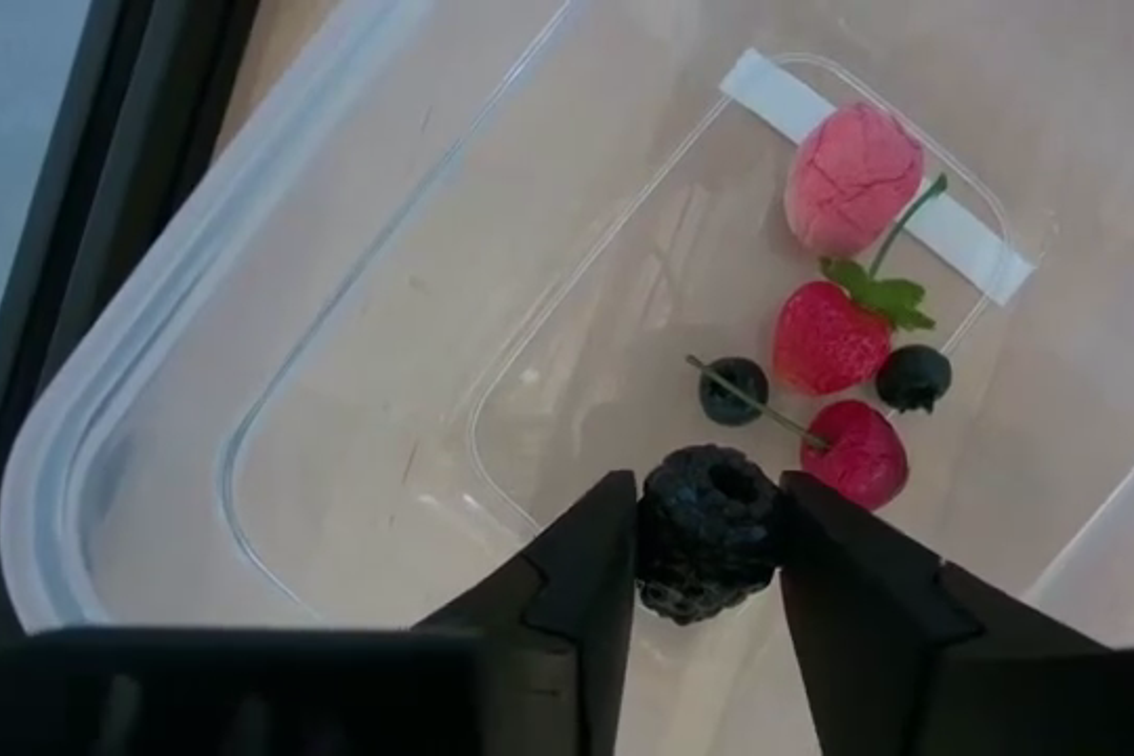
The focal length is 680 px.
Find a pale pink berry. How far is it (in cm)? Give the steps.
Position in the image: (857, 177)
Edges: (804, 138), (892, 225)
Size in the image = sqrt((892 - 804)**2 + (225 - 138)**2) = 124 px
Real size ~ 2.5 cm
Depth = focal length * real size / size in the image = 680 * 2.5 / 124 = 13.7 cm
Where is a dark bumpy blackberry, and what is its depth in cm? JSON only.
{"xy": [704, 534], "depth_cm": 9.5}
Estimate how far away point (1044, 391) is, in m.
0.16
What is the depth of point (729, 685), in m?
0.16
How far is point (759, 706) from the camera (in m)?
0.16
